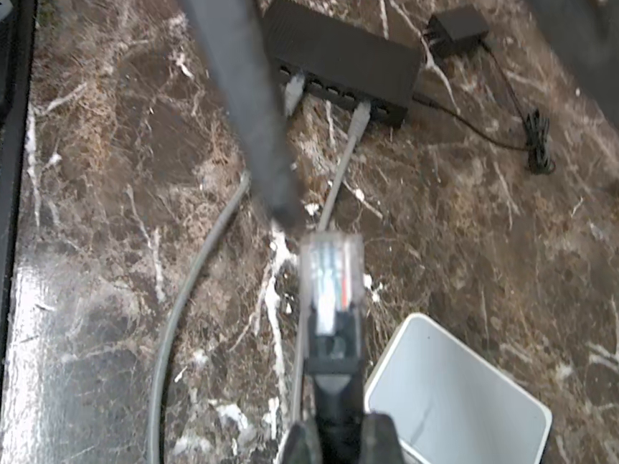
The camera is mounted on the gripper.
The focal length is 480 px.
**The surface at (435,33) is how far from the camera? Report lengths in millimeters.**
433

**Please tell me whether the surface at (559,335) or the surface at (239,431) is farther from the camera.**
surface at (559,335)

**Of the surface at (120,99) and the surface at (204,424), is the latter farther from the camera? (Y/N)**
N.

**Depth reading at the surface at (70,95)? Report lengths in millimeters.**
365

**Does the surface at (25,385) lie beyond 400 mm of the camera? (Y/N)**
N.

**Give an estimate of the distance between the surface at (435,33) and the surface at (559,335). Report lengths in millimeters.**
267

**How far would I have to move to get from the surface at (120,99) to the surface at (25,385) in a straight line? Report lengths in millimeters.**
191

